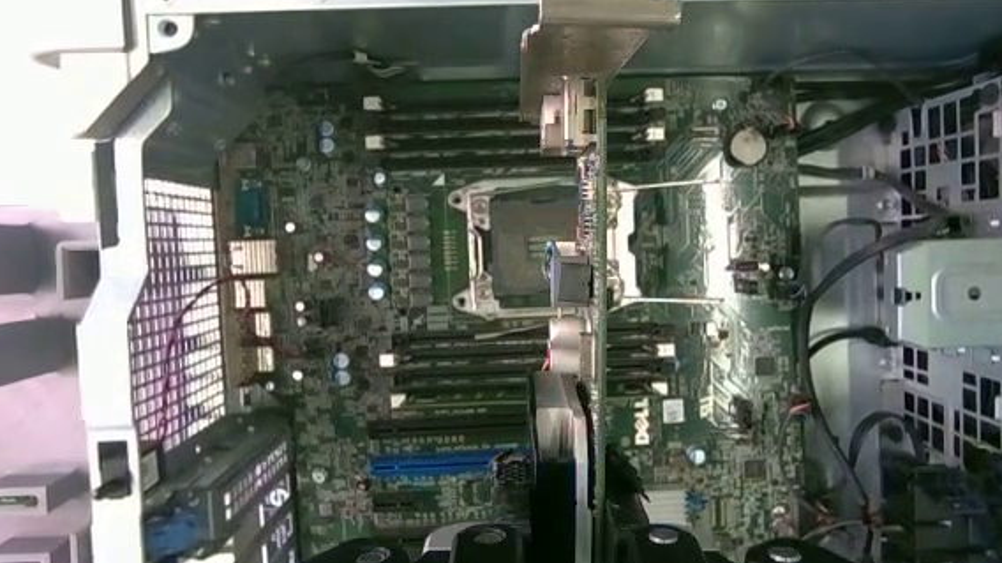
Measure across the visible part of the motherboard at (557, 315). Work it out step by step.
True span ≈ 29.6 cm
Opposite edges: (244, 317), (789, 314)
Apparent span = √((789 - 244)² + (317 - 314)²) = 545 px
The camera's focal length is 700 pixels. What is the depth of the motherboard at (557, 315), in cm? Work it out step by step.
Distance from the camera = focal length × true span / apparent span = 700 × 29.6 / 545 = 38.0 cm
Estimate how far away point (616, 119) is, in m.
0.375
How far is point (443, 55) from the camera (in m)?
0.335
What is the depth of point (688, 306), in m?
0.385
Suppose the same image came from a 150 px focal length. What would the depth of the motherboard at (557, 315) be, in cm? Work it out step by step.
Distance from the camera = focal length × true span / apparent span = 150 × 29.6 / 545 = 8.1 cm
